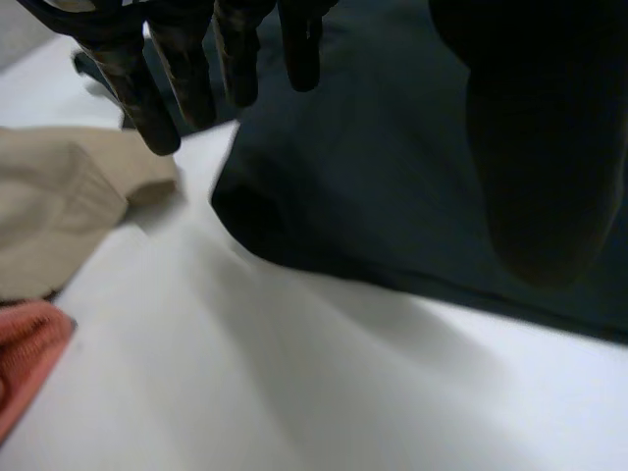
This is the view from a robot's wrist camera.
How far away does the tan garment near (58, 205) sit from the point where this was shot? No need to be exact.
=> 0.26 m.
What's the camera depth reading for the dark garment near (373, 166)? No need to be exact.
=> 0.23 m.
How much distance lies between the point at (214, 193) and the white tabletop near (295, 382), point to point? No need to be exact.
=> 0.14 m.
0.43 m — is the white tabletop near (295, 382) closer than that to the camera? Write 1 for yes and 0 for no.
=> 1
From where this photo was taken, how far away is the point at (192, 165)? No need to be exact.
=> 0.29 m.
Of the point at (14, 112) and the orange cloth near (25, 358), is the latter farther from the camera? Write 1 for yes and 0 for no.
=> 0
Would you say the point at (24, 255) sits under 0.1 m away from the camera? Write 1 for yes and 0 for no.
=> 0
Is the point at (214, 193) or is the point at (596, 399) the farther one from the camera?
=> The point at (214, 193).
